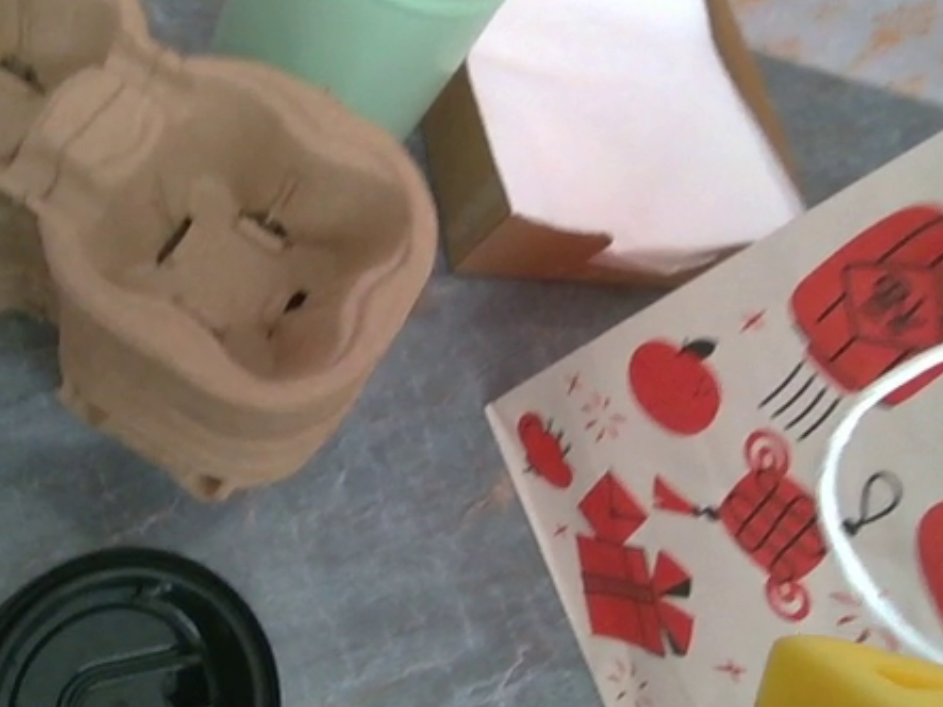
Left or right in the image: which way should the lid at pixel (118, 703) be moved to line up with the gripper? Right.
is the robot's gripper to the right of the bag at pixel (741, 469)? Nope.
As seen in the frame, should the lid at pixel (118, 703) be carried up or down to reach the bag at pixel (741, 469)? Up.
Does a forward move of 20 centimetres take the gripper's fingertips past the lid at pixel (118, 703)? Yep.
